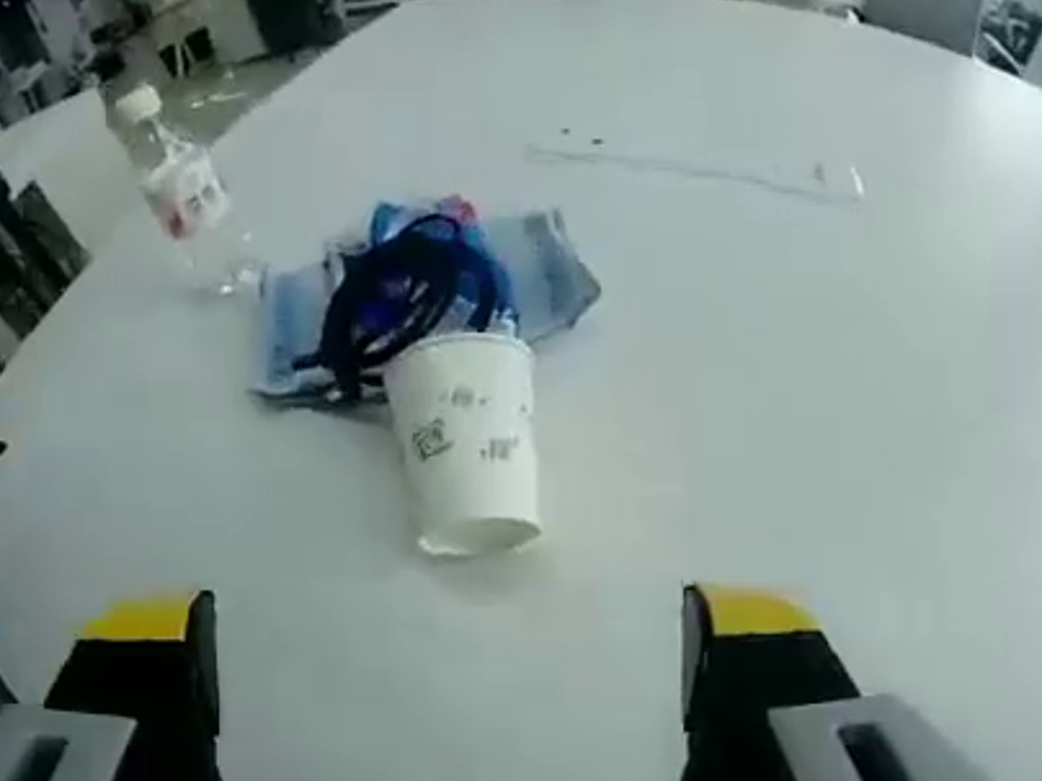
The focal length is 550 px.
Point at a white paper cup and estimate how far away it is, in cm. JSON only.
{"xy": [462, 387], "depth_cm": 22.6}
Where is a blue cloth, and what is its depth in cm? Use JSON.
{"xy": [548, 289], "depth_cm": 31.1}
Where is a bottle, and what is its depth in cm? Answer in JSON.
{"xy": [186, 194], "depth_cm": 34.0}
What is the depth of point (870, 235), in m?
0.30
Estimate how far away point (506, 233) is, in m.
0.35
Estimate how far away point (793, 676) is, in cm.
6.7
